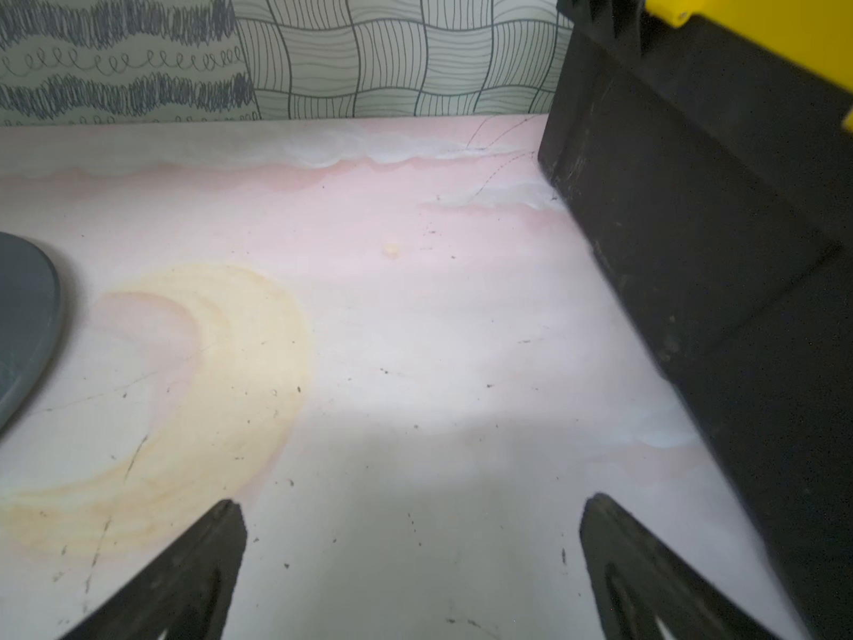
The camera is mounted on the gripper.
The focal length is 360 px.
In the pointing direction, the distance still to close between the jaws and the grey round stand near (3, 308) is 10.6 cm.
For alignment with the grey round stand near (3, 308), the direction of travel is left.
